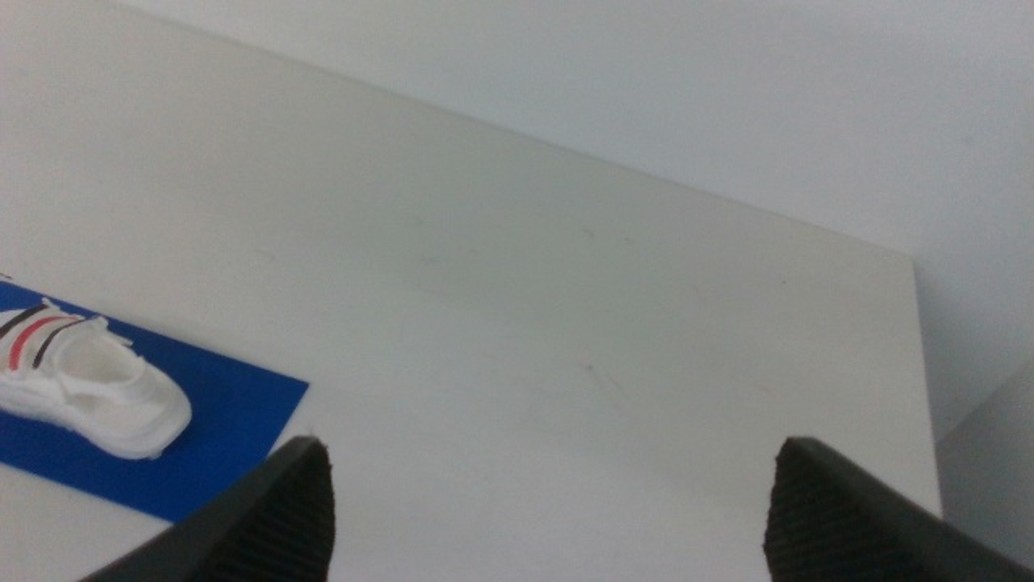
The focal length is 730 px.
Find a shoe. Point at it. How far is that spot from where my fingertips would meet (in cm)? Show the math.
Where the fingertips would meet: pixel (551, 491), depth: about 11.9 cm
Shoe: pixel (81, 385), depth: about 36.1 cm
Forward = object depth - fingertip depth = 36.1 - 11.9 = 24.2 cm
Right of the fingertips: about -21.7 cm
Down from the fingertips: about 1.3 cm
Total distance = sqrt(forward^2 + right^2 + down^2) = sqrt(24.2^2 + (-21.7)^2 + 1.3^2) = 32.5 cm
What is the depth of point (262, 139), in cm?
59.4
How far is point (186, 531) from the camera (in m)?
0.084
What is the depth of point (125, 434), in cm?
36.7
